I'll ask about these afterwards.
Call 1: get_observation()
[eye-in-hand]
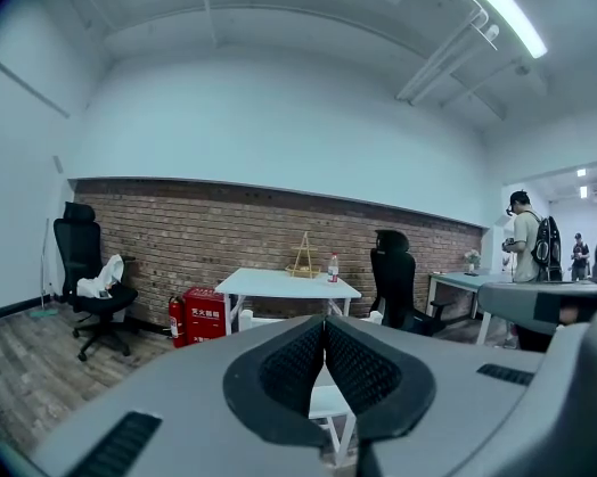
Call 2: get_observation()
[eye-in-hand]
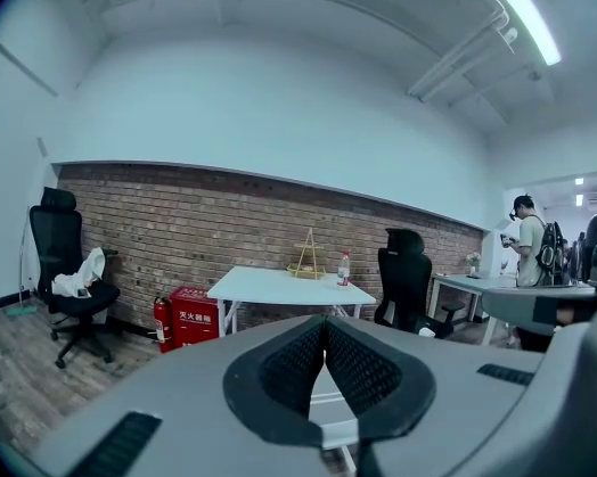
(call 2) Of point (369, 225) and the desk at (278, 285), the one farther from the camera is point (369, 225).
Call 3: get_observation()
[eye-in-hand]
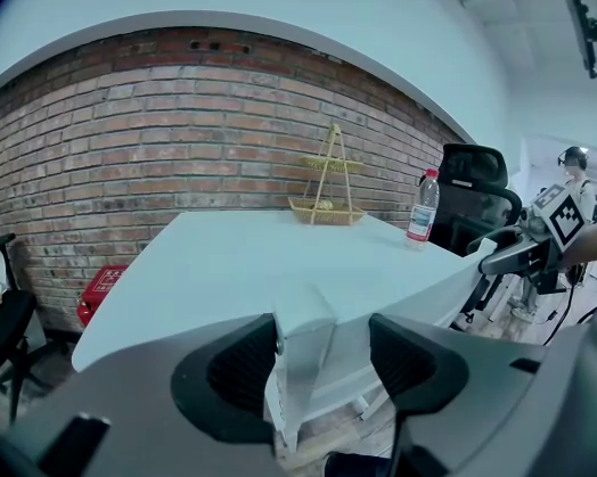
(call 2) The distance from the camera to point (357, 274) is 1.4 metres.
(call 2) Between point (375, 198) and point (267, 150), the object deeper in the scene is point (375, 198).
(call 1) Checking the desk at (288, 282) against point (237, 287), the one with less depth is point (237, 287).
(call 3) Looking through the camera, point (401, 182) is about 0.9 metres away.
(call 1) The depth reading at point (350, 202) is 1.5 metres.
